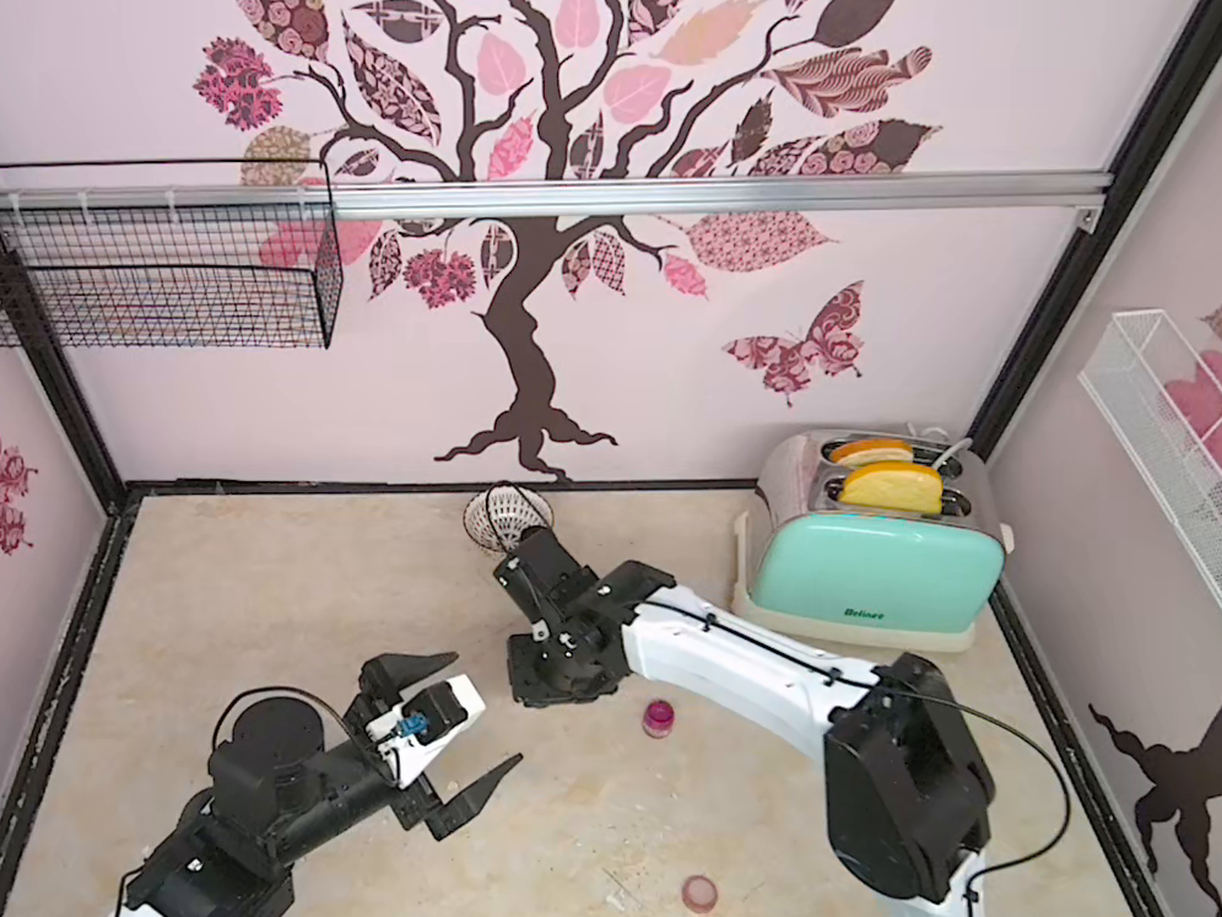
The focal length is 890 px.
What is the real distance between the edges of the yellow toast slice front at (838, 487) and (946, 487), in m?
0.109
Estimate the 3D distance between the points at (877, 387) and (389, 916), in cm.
88.6
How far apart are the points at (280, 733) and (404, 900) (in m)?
0.384
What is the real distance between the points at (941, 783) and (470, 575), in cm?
67.4
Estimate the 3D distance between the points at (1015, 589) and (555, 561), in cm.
76.3
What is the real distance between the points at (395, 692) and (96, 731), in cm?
51.7
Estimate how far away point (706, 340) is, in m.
1.108
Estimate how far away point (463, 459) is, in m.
1.238
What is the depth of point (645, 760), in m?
0.978
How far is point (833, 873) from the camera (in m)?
0.891
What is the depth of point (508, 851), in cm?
91.1
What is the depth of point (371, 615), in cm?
110.9
